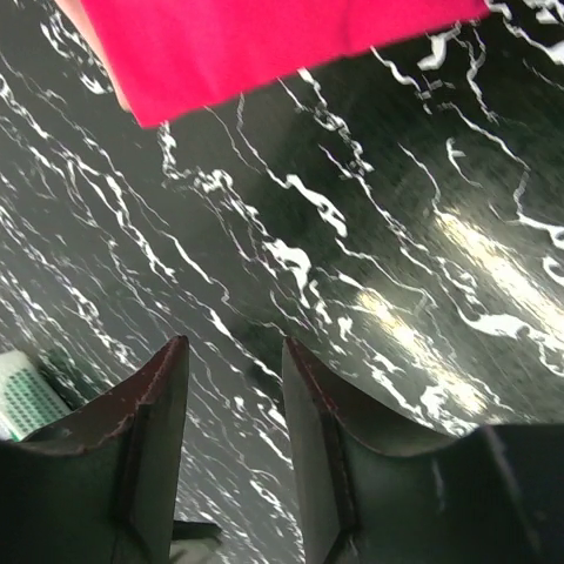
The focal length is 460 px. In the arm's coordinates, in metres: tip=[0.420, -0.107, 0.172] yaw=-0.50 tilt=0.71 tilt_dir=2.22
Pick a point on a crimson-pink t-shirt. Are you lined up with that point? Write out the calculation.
Crimson-pink t-shirt: at (181, 55)
Going straight down, the gripper lands at: (417, 191)
Offset right in the image ≈ -0.122 m
Offset up in the image ≈ 0.064 m
Image right, in the arm's axes = (cos(yaw), sin(yaw)) = (cos(-0.50), sin(-0.50)) = (0.878, -0.479)
Image up, in the arm's axes = (-sin(yaw), cos(yaw)) = (0.479, 0.878)
Move = offset right × image right + offset up × image up = -0.122 × (0.878, -0.479) + 0.064 × (0.479, 0.878) = (-0.076, 0.115) m
New position = tip + move = (0.420, -0.107) + (-0.076, 0.115) = (0.344, 0.008) m
Distance to move = √((-0.076)² + 0.115²) = 0.138 m
Lined up (within 0.02 m)? 0.138 ≥ 0.02, so no
